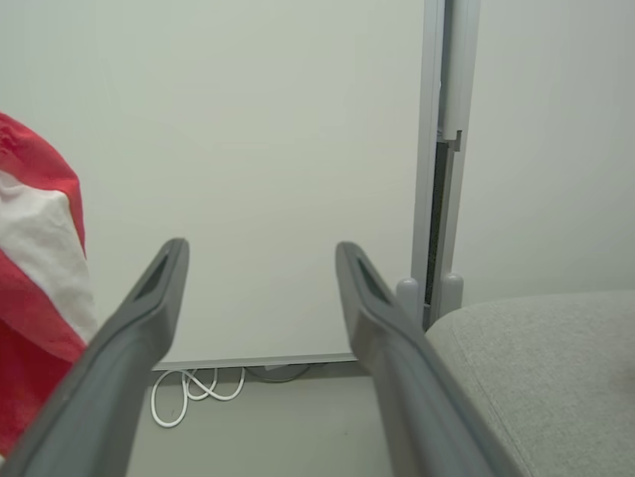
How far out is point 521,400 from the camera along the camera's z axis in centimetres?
32.0

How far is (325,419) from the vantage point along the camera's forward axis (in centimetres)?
71.9

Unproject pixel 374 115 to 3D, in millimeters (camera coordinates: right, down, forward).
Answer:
(87, -192, 597)

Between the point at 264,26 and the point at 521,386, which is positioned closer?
the point at 521,386

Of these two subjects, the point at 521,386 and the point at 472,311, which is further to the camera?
the point at 472,311

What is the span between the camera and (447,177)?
2.148ft

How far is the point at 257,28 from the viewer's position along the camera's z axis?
530mm

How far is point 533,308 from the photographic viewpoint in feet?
1.411

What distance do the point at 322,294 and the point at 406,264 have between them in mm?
163

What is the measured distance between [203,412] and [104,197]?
459mm

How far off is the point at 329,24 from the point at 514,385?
500 millimetres

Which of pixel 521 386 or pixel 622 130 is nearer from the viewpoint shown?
pixel 521 386

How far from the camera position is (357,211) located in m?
0.656

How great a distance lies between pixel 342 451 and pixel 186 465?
0.887 ft

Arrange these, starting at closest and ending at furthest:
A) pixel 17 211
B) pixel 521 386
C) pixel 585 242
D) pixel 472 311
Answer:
pixel 17 211 < pixel 521 386 < pixel 472 311 < pixel 585 242

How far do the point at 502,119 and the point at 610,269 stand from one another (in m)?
0.376

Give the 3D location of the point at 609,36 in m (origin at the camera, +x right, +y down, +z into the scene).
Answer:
(0.433, -0.301, 0.590)

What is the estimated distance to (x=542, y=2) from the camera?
0.563 m

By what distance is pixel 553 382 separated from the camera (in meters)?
0.326

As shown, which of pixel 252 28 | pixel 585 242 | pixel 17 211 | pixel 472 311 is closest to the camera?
pixel 17 211

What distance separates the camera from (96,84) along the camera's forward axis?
53.0 centimetres

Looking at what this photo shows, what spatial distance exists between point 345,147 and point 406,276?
0.267 metres

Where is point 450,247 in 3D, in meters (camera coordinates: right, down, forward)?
(0.236, 0.016, 0.709)
